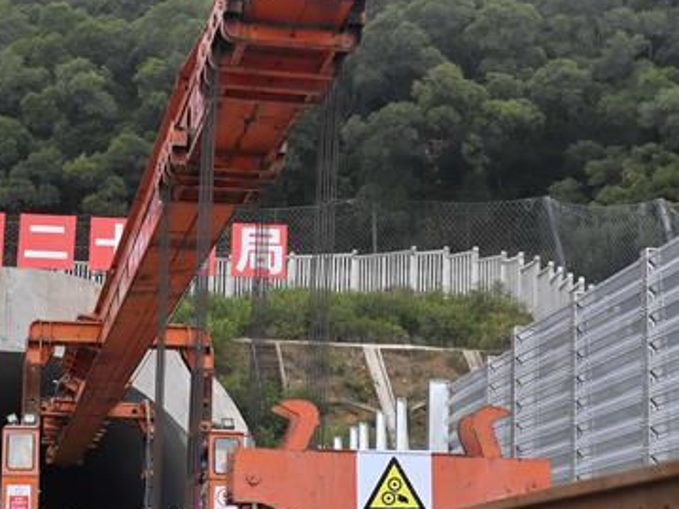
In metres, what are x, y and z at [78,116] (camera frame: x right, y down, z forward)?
(-9.64, -5.07, 51.08)

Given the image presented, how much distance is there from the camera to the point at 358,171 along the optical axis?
162 feet

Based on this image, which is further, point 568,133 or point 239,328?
point 568,133

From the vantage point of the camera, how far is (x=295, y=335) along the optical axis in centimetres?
3419

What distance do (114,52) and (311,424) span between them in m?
44.8

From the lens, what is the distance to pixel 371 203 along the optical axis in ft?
136

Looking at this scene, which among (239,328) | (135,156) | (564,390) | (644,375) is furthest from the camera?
(135,156)

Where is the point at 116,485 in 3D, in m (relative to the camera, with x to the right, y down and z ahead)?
(-4.32, 4.46, 26.19)

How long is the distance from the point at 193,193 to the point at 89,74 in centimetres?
3974

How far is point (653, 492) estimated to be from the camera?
148 inches

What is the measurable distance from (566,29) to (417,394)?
23.6 meters

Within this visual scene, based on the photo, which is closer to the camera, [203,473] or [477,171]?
[203,473]

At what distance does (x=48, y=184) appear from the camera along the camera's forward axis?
49.4 m

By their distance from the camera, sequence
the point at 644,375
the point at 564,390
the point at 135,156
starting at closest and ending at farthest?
the point at 644,375 < the point at 564,390 < the point at 135,156

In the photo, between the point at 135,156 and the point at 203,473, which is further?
the point at 135,156

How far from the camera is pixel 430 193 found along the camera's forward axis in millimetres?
49689

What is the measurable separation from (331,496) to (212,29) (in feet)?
11.9

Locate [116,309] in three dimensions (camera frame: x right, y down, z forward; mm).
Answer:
(-2474, 614, 15161)

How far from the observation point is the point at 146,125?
5025 cm

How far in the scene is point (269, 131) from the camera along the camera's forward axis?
36.4 ft

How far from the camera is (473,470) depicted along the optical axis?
9.00 m

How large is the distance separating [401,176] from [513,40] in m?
6.69

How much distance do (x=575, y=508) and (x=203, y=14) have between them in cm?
4979
